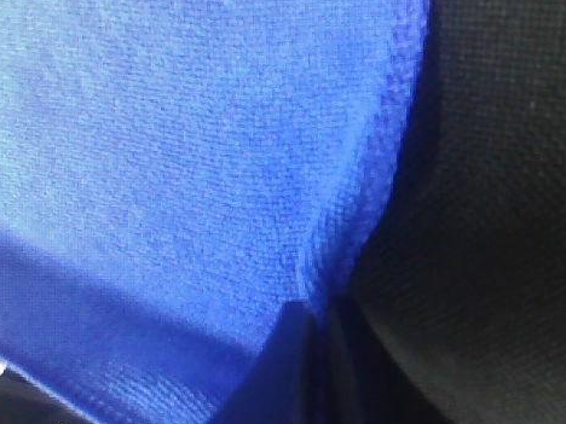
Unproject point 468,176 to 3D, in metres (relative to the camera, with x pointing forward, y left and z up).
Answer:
(0.099, -0.031, 0.006)

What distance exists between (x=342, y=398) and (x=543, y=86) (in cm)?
5.3

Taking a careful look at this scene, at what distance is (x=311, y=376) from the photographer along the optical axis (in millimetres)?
94

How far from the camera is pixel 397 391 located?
3.27 inches

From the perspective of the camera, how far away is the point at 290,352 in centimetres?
9.5

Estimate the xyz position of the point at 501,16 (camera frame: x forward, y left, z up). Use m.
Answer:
(0.086, -0.032, 0.028)

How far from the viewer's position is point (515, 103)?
0.089m

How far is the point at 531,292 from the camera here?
101 millimetres

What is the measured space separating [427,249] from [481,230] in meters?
0.011

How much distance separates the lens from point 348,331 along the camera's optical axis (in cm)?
10.0

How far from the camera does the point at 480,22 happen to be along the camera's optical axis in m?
0.088

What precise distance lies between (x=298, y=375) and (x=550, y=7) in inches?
2.45

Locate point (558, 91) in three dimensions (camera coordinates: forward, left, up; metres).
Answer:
(0.085, -0.039, 0.017)

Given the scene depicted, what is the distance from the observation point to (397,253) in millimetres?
113

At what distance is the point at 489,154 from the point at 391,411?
4.3cm

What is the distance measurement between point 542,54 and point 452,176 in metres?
0.025

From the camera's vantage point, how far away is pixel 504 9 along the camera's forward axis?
8.5 cm

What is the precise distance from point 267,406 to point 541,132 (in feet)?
0.182
